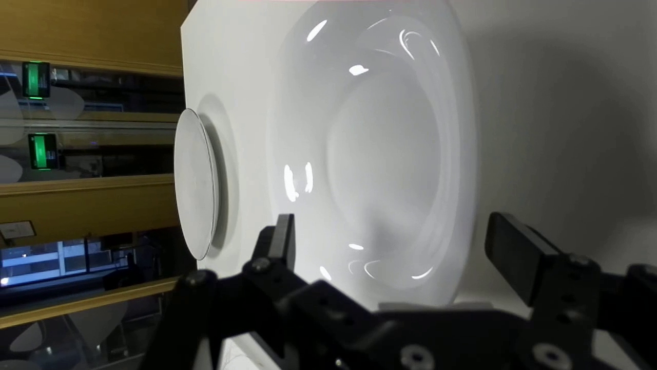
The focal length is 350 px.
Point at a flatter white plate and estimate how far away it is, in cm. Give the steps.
Pixel: (195, 161)
Edge pixels: (192, 110), (201, 259)
Apparent size = √((201 - 192)² + (259 - 110)²) = 149 px
Real size ≈ 24.5 cm
Depth = focal length × real size / apparent size = 350 × 24.5 / 149 = 57.6 cm
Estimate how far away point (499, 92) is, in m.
0.177
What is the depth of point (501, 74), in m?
0.176
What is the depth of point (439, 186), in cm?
20.6
